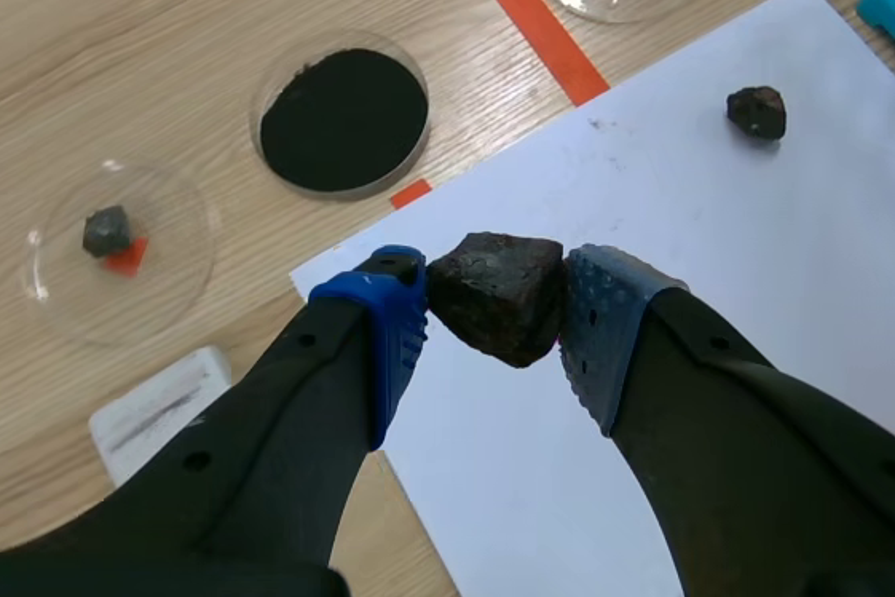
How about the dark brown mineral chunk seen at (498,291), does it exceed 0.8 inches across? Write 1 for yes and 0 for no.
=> 1
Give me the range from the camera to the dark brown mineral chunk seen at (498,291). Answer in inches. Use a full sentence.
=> From the viewpoint of this photo, the dark brown mineral chunk seen at (498,291) is 5 inches away.
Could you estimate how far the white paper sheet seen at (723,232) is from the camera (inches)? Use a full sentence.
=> The distance from the camera to the white paper sheet seen at (723,232) is 11 inches.
